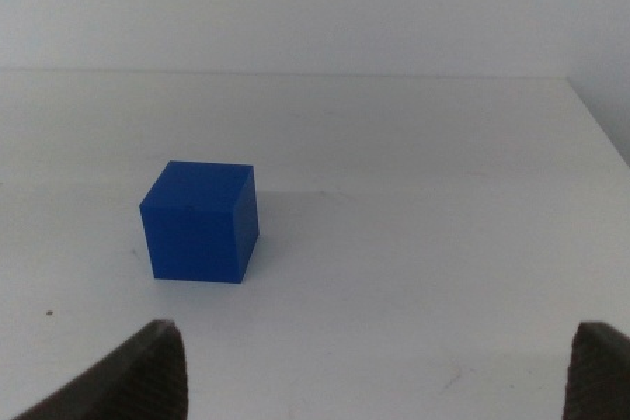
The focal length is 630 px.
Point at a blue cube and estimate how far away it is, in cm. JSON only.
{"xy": [198, 205], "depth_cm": 33.8}
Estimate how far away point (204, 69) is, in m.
0.64
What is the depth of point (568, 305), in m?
0.35
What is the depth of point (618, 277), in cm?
37.1
